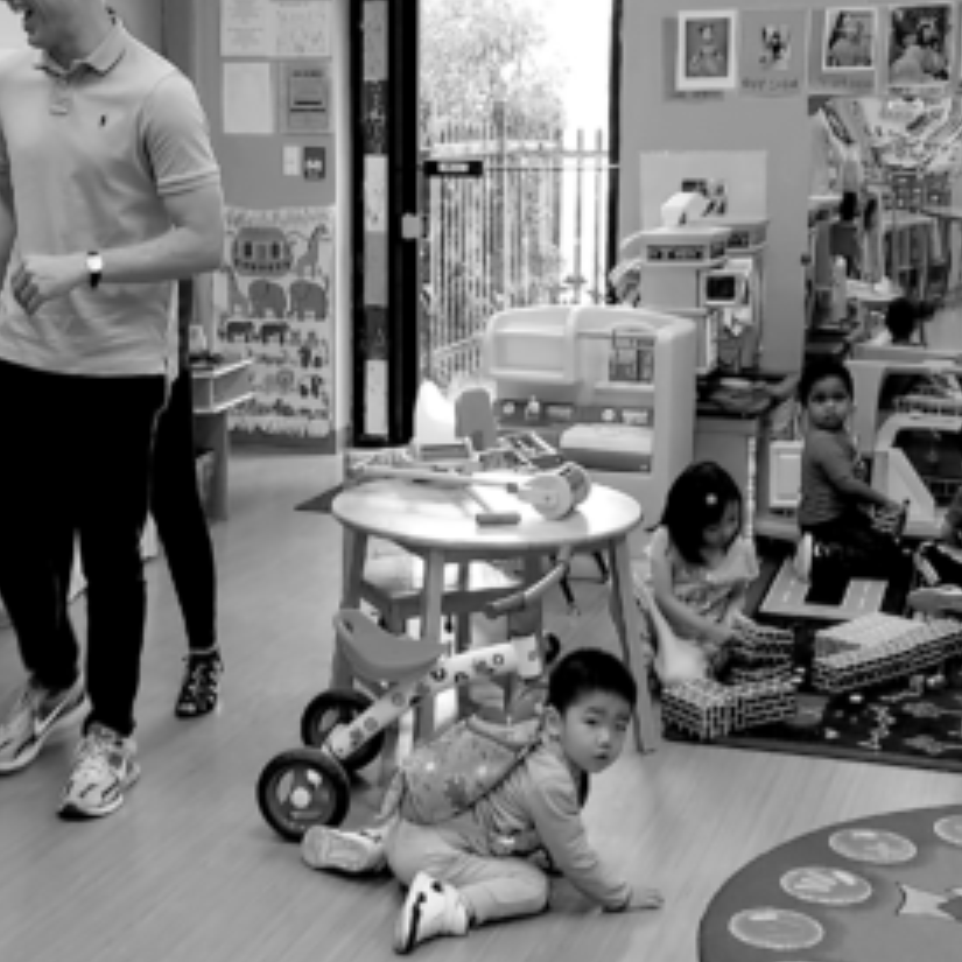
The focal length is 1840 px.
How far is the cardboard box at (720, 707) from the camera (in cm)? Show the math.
Endpoints: (661, 710), (798, 698)
Physical span ~ 27.6 cm
Span in pixels = sqrt((798 - 661)**2 + (710 - 698)**2) = 138 px
Distance = focal length * physical span / span in pixels = 1840 * 27.6 / 138 = 368.0 cm
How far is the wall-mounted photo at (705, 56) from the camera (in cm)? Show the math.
Endpoints: (706, 10), (705, 92)
Physical span ~ 26.0 cm
Span in pixels = sqrt((706 - 705)**2 + (92 - 10)**2) = 82 px
Distance = focal length * physical span / span in pixels = 1840 * 26.0 / 82 = 583.4 cm
